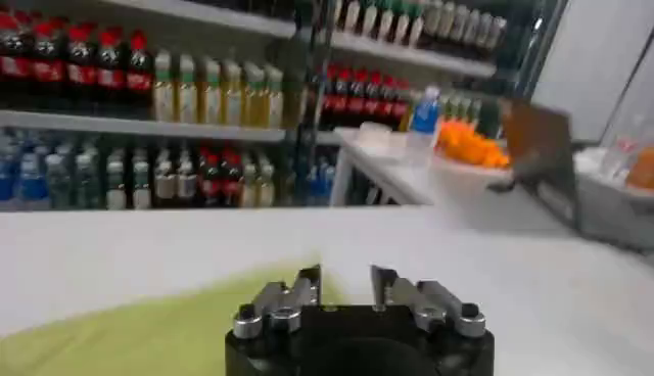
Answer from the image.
**Question:** Check which of pixel (107,345) and pixel (248,88) is farther from the camera.
**Answer:** pixel (248,88)

**Question:** Of pixel (604,131) and pixel (477,28), which lies nearer to the camera?
**Answer:** pixel (477,28)

**Question:** Find the depth of the green cloth at (153,333). Measure in inches. Digits only.
**Answer:** 11.4

**Question:** Need depth of pixel (94,156) from the camera. Measure in inches. Digits only.
**Answer:** 42.3

**Question:** Of pixel (486,155) and pixel (182,18), which is a longer way from the camera?
**Answer:** pixel (182,18)

